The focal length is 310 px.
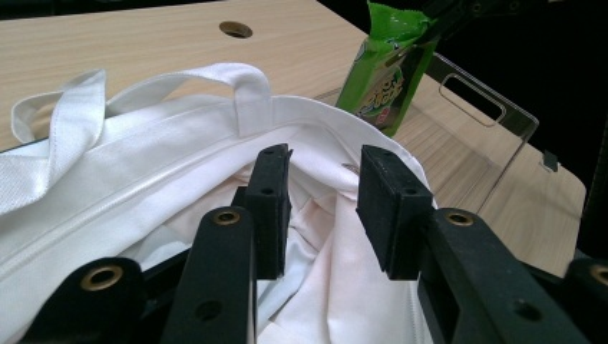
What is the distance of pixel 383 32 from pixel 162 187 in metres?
0.180

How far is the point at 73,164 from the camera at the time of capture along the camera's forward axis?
0.149 meters

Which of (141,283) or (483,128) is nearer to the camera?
(141,283)

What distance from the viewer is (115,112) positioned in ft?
0.642

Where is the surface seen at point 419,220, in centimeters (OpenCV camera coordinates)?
(3.0, 1.2, 8.1)

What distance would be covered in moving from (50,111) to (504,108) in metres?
0.490

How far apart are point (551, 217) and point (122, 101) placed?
0.475m

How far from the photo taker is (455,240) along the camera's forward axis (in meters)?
0.067

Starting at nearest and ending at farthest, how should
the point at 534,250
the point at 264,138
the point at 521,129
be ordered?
the point at 264,138 → the point at 534,250 → the point at 521,129

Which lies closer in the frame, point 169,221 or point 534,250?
point 169,221

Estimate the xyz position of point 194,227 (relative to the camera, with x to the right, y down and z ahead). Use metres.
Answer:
(-0.077, 0.039, 0.218)

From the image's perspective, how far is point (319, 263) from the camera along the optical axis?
0.224 metres

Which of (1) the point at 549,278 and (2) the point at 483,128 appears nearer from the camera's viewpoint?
(1) the point at 549,278

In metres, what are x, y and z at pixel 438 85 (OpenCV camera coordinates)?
(0.231, -0.150, 0.534)

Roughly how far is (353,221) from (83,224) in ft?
0.524

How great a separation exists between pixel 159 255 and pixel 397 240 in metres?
0.162

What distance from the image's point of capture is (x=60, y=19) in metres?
0.358

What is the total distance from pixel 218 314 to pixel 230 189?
197 mm

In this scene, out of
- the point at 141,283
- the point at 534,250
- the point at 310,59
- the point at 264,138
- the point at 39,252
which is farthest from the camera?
the point at 310,59

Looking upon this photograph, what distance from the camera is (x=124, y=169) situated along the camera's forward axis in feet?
0.564

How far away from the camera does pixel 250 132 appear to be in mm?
217

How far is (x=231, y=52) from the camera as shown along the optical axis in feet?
1.368

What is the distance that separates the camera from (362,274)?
0.213m
